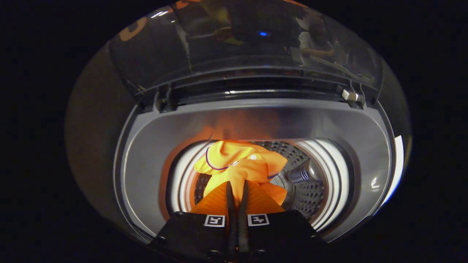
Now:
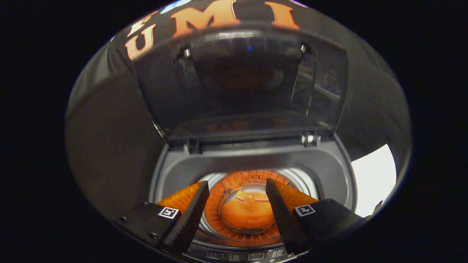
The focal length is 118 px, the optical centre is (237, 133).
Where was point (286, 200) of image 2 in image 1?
on the gripper
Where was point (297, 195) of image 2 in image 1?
on the gripper
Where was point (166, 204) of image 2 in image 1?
on the gripper
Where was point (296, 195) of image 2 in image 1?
on the gripper
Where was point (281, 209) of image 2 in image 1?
on the gripper
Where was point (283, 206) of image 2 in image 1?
on the gripper
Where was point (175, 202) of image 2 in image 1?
on the gripper
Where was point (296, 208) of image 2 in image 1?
on the gripper
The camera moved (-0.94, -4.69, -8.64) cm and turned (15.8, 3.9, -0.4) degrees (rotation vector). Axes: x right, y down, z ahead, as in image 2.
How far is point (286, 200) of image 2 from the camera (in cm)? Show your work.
Match in image 1: it moves with the camera, so can't triangulate
Estimated depth ≈ 8.8 cm
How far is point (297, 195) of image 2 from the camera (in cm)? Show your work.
Match in image 1: it moves with the camera, so can't triangulate
Estimated depth ≈ 9.2 cm
